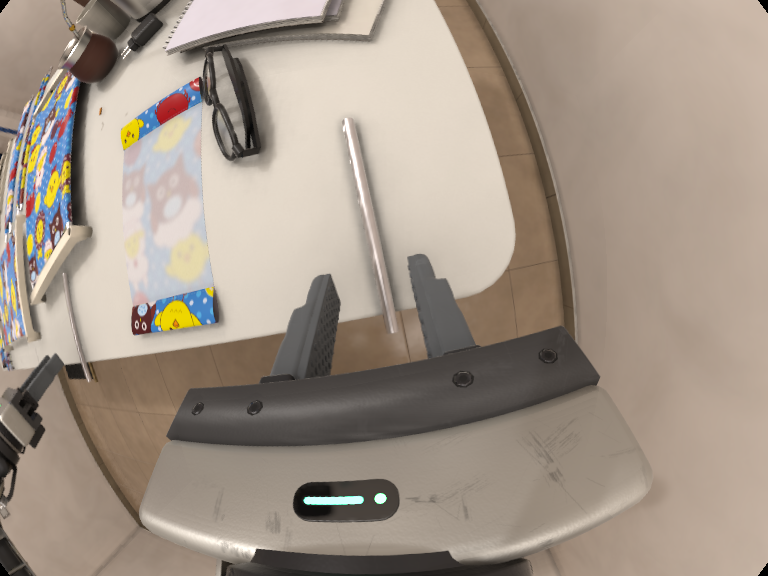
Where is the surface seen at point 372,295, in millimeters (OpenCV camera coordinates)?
(-9, 6, 210)

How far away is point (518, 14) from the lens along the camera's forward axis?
55.9cm

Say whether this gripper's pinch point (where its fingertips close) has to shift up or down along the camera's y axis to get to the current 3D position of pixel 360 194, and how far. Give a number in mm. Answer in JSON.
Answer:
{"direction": "up", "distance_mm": 62}

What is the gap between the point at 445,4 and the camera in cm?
79.9

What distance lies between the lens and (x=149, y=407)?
3.608ft

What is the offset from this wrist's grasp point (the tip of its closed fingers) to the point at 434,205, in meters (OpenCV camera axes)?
(0.043, -0.056, 0.048)

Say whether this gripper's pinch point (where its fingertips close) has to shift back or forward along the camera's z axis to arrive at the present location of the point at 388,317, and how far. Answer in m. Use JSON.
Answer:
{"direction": "forward", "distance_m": 0.049}

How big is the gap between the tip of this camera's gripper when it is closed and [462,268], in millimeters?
83

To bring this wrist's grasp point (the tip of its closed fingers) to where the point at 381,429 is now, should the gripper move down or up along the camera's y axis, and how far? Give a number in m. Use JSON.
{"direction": "down", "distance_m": 0.032}

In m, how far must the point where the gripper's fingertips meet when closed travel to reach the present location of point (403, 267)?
0.059

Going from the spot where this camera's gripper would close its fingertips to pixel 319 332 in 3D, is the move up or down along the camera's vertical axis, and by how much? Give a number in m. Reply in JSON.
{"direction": "down", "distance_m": 0.022}

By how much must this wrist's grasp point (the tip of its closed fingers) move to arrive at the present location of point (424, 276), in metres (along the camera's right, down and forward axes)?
(0.024, -0.001, -0.029)

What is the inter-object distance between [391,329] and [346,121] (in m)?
0.159

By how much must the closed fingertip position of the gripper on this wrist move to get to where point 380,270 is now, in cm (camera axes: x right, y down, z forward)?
(0.4, -0.8, 4.6)

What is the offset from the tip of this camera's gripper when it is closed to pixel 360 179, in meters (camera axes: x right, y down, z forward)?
(-0.011, -0.073, 0.039)

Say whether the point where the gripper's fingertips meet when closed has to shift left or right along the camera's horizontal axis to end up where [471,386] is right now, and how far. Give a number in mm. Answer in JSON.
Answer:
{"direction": "right", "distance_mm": 25}

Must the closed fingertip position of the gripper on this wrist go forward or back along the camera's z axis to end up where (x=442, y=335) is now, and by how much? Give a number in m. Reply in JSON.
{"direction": "back", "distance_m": 0.064}

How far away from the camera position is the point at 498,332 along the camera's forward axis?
95.0 centimetres
